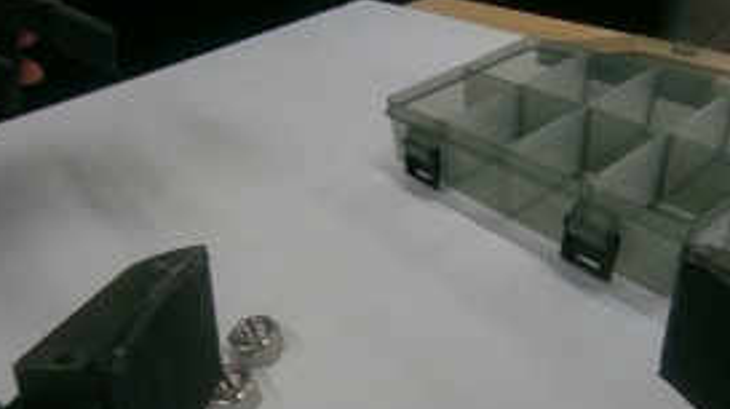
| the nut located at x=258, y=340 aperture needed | 0.8 inches |
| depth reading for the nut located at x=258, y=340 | 9.8 inches |
